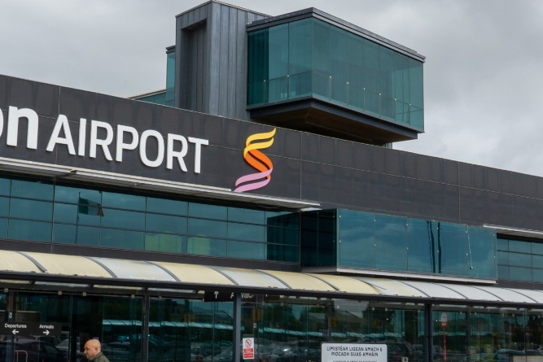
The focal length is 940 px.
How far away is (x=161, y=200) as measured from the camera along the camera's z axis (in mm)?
30241

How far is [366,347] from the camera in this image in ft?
51.2

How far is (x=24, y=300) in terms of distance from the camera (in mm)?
21145

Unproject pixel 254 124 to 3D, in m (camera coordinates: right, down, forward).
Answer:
(-0.60, -1.97, 32.43)

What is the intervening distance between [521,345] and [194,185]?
1196 centimetres

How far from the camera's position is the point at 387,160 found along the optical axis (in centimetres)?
3634

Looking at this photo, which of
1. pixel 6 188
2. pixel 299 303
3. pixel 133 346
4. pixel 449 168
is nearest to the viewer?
pixel 299 303

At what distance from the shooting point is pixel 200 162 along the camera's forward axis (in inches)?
1206

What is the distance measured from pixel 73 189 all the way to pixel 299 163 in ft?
29.4

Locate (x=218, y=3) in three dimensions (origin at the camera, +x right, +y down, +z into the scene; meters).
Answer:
(-2.15, -7.18, 37.92)

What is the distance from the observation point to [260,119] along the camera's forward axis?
125 feet

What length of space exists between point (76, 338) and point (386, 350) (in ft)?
32.6

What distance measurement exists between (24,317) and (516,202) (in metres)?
25.8

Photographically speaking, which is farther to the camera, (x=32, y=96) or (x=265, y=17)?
(x=265, y=17)

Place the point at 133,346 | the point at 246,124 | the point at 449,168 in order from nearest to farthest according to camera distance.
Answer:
the point at 133,346 → the point at 246,124 → the point at 449,168

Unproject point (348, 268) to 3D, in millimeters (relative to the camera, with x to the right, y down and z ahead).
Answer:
(2721, 3109, 33450)

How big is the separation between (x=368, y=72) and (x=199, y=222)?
11.7 meters

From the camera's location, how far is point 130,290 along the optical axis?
20.5 metres

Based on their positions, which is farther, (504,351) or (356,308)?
(504,351)

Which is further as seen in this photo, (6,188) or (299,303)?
(6,188)

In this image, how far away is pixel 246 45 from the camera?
126ft

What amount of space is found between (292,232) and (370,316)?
14737mm

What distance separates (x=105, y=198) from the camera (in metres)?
28.7
